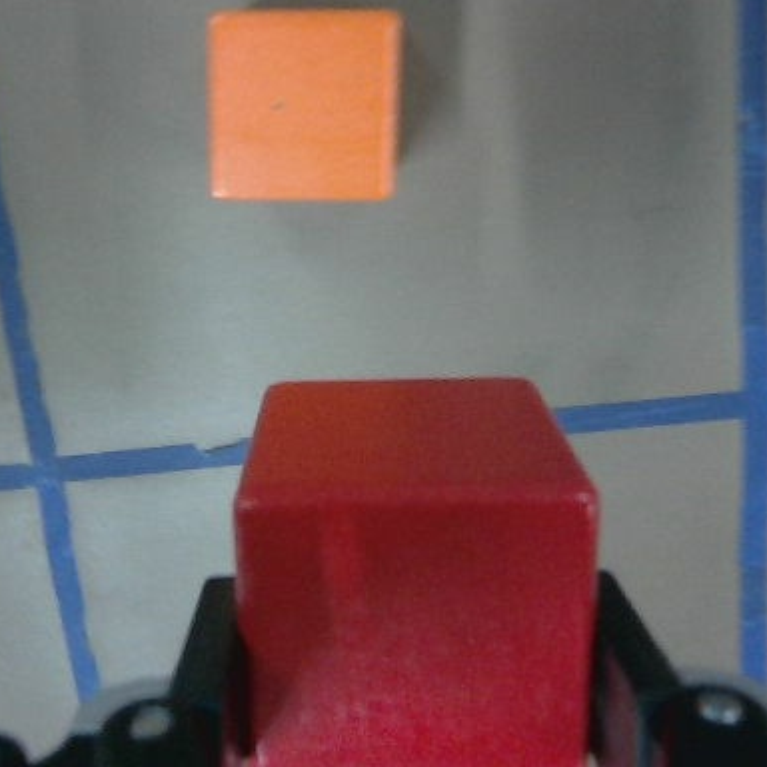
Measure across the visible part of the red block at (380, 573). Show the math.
Actual span: about 5.1 cm
Edge pixels: (238, 573), (594, 573)
Apparent span = 594 - 238 = 356 px
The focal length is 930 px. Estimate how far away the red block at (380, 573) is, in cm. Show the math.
Depth = focal length * actual span / apparent span = 930 * 5.1 / 356 = 13.3 cm
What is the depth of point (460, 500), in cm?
13.2
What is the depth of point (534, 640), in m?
0.135
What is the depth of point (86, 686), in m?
0.352
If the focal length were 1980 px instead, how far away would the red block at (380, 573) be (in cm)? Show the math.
Depth = focal length * actual span / apparent span = 1980 * 5.1 / 356 = 28.4 cm
